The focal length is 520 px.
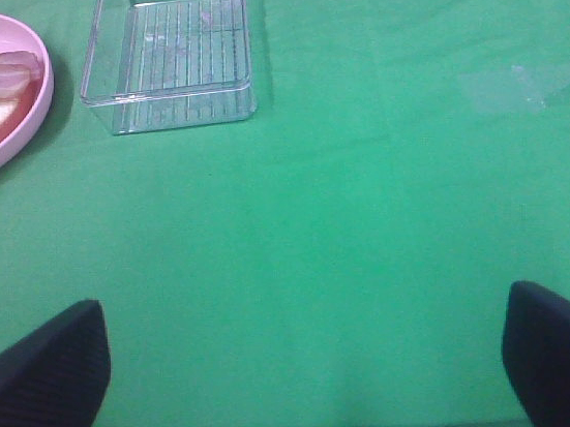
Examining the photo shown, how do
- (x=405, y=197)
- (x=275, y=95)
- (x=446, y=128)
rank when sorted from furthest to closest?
(x=275, y=95)
(x=446, y=128)
(x=405, y=197)

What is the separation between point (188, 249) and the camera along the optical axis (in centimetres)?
36.6

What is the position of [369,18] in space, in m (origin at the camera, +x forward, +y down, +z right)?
(0.476, -0.183, 0.079)

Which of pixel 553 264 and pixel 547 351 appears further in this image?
pixel 553 264

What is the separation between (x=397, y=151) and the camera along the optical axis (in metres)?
0.40

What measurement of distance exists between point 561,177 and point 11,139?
0.41 m

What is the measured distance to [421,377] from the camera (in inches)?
12.17

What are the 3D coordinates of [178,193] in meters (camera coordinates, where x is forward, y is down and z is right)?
(0.391, -0.015, -0.080)

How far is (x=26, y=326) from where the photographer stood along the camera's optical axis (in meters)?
0.35

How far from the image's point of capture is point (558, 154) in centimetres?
38.1

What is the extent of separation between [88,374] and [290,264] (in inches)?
9.70

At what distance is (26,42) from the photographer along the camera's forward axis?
0.47 metres

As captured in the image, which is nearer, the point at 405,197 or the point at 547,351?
the point at 547,351

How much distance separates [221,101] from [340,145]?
4.00 inches

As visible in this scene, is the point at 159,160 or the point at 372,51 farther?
the point at 372,51

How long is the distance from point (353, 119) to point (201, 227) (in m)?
0.15

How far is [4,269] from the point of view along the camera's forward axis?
370 millimetres

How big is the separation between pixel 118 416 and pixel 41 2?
1.374 feet

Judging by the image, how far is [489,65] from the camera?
43.3 cm

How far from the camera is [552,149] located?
0.38 m

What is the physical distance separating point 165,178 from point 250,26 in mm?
182

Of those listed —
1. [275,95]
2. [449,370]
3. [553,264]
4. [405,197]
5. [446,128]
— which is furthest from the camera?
[275,95]

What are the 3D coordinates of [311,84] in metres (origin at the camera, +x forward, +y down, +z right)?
(0.439, -0.111, 0.023)
